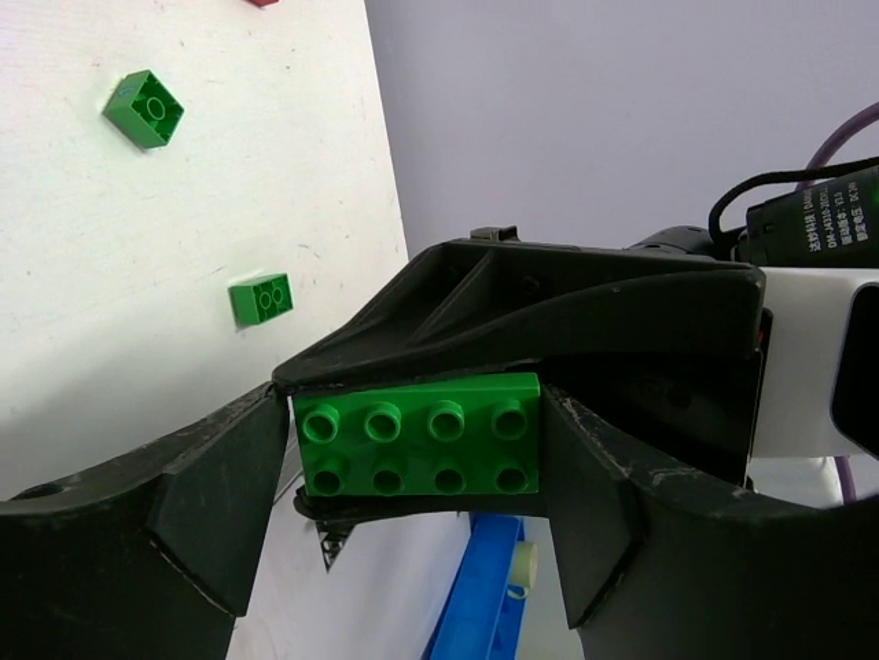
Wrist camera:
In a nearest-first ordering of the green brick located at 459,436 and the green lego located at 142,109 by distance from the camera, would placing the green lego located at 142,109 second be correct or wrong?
correct

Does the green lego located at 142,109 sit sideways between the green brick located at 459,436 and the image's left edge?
yes

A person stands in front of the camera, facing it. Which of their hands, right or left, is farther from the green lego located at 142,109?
left

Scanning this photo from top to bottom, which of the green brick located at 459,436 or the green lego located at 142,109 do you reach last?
the green brick

